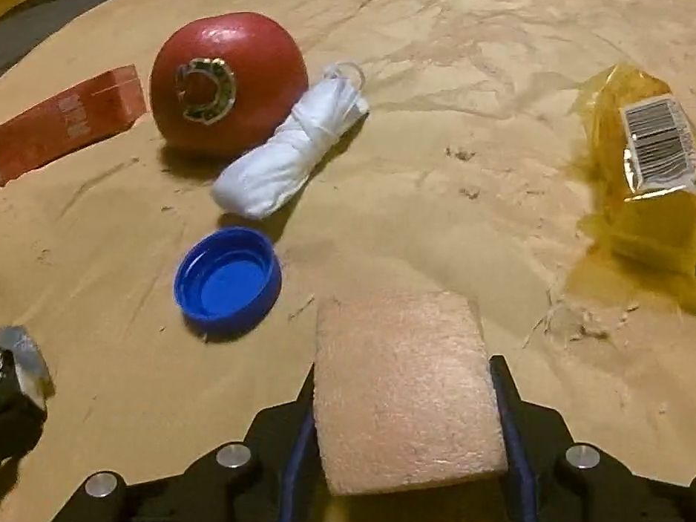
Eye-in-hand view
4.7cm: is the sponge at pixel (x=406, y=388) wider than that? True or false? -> false
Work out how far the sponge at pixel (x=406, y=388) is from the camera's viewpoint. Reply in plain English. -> Around 8.8cm.
